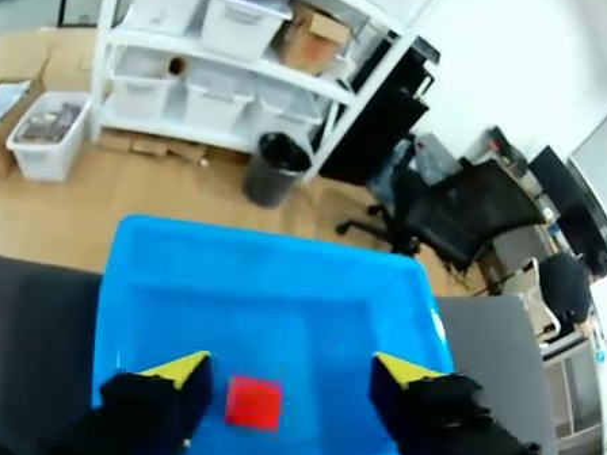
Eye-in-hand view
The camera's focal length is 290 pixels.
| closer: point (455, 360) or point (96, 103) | point (455, 360) |
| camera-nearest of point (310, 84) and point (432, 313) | point (432, 313) |
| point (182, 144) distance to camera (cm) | 119.6 |
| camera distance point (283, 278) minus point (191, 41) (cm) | -60.2 |
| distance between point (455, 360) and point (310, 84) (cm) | 106.8 |
